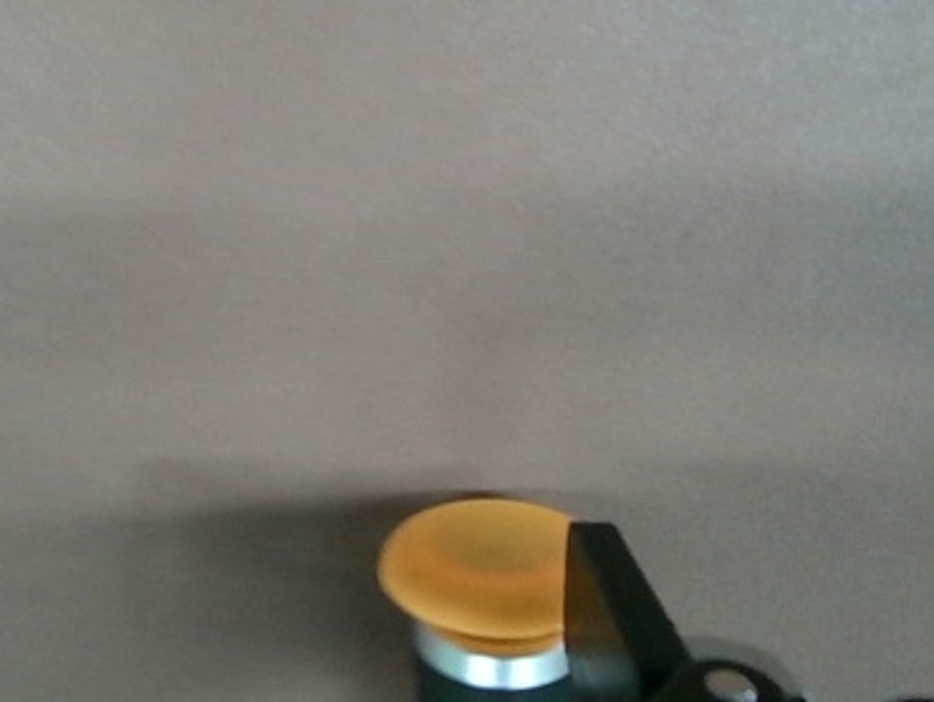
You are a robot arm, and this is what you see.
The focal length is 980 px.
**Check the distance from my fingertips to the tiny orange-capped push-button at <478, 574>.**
3.4 cm

